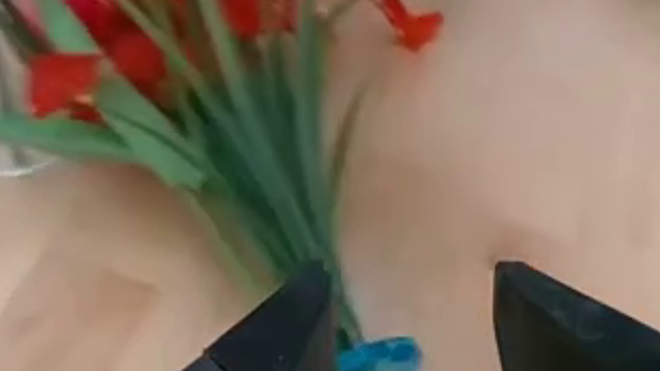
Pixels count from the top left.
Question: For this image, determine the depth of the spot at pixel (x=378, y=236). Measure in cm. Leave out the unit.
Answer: 27.6

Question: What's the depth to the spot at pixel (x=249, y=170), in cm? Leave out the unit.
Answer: 24.8

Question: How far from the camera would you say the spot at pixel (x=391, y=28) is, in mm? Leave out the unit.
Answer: 339

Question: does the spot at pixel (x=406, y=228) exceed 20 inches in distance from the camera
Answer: no

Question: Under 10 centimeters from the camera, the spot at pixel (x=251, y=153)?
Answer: no

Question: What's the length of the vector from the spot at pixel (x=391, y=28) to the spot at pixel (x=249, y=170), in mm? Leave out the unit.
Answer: 129

